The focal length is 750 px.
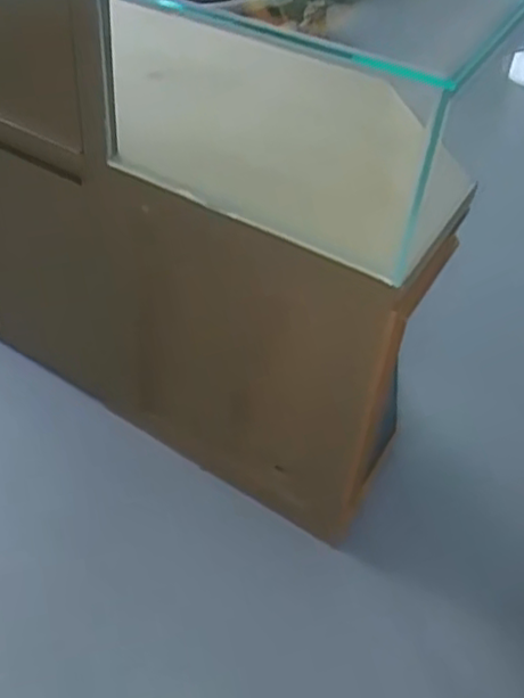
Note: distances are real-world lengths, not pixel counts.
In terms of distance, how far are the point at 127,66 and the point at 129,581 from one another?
1.11 m

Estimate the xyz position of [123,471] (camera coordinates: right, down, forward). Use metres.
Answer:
(-0.327, 0.285, 1.782)

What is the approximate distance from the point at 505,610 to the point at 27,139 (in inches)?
47.39

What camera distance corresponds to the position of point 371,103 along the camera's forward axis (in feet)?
5.10

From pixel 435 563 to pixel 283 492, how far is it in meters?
0.33

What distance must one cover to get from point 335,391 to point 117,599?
2.502 ft

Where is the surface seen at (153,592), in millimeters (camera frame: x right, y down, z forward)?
(-241, 525, 1693)

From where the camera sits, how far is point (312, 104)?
1591 millimetres

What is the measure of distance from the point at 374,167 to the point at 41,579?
1.18 metres

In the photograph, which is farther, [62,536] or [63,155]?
[62,536]

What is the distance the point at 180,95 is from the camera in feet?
5.01

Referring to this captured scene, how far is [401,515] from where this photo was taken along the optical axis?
167.8 cm

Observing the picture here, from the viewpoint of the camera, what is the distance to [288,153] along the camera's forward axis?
1675 millimetres

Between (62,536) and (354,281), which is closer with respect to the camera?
(354,281)

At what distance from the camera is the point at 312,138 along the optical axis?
1.65 meters

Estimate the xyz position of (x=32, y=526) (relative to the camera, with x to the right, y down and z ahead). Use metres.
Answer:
(-0.534, 0.409, 1.757)

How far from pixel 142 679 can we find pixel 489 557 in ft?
2.44

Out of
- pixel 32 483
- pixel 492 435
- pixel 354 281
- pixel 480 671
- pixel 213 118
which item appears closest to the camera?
pixel 354 281

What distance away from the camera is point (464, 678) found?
55.49 inches

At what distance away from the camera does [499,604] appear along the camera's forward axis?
1488mm

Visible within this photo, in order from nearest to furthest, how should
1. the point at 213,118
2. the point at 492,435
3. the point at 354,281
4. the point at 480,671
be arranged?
the point at 354,281 < the point at 480,671 < the point at 213,118 < the point at 492,435

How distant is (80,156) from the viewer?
1.21 meters

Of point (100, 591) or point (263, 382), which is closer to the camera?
point (263, 382)
